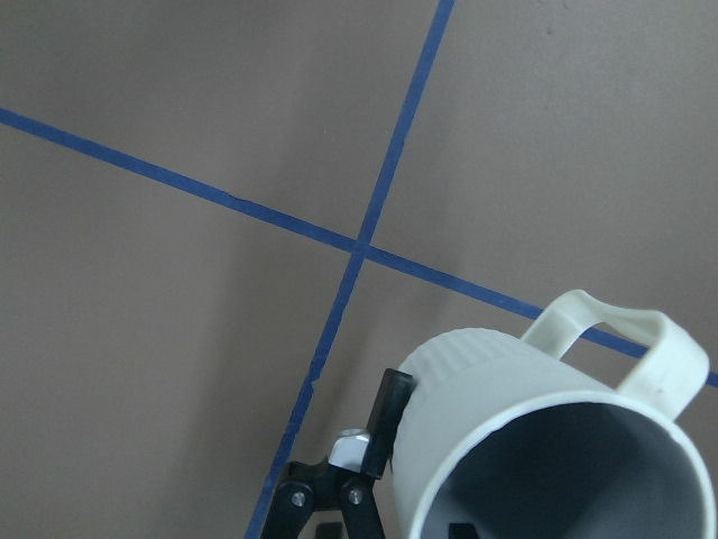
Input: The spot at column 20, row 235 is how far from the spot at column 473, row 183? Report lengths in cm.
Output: Around 32.1 cm.
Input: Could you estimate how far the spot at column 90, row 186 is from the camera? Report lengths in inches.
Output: Around 14.3 in.
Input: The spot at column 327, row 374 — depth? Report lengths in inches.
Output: Around 14.9 in.
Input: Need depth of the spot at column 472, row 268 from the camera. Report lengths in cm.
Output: Around 37.3 cm.
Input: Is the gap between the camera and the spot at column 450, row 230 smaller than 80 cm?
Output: Yes.
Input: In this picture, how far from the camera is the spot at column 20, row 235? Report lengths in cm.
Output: Around 36.5 cm.
